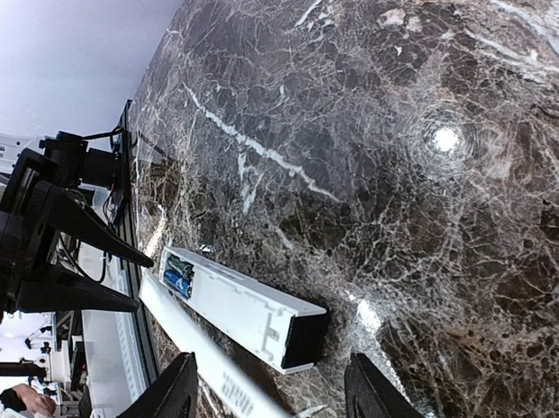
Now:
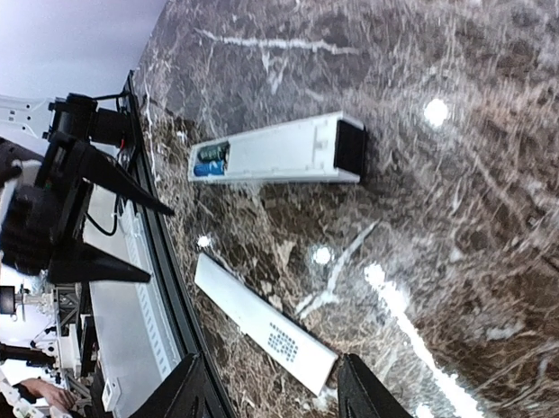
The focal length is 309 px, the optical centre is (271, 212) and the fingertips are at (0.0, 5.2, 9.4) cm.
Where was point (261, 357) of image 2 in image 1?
out of view
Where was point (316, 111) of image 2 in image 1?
[283, 260]
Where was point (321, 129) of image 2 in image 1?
[275, 318]
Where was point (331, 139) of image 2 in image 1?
[283, 335]
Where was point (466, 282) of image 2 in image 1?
out of view
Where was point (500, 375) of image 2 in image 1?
out of view
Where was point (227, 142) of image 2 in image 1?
[191, 266]
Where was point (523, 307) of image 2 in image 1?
out of view
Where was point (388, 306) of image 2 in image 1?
out of view
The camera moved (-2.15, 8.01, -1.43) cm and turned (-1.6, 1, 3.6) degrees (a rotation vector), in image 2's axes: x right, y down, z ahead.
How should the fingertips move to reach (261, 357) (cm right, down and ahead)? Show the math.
Match in image 1: out of view, so can't triangulate
Estimated depth ~ 19.1 cm
Right of the camera ~ -0.7 cm
Down from the camera ~ 9.7 cm
From the fingertips = (right, down, depth) - fingertips = (-0.7, 9.7, 19.1) - (0.0, 5.2, 9.4) = (-0.7, 4.5, 9.7) cm
Would closing now pinch that exact spot? no
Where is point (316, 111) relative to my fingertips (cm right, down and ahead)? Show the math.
Match in image 1: (283, 260)
Lens distortion: small
Without the rotation = (283, 260) rotated by (1.6, -1, -3.6) degrees = (280, 251)
Disparity in y = 251 - 111 = 140 px
Pixels from centre = 251 - 212 = 39 px
Depth = (focal length * move down - pixels from centre * move ahead) / disparity = (309 * 8.01 - 39 * (-1.43)) / 140 = (2475.09 - (-55.77)) / 140 = 2530.86 / 140 = 18.1 cm
Right of the camera ~ 2.8 cm
Down from the camera ~ -6.2 cm
From the fingertips = (right, down, depth) - fingertips = (2.8, -6.2, 18.1) - (0.0, 5.2, 9.4) = (2.8, -11.4, 8.7) cm
Would closing now pinch that exact spot? no
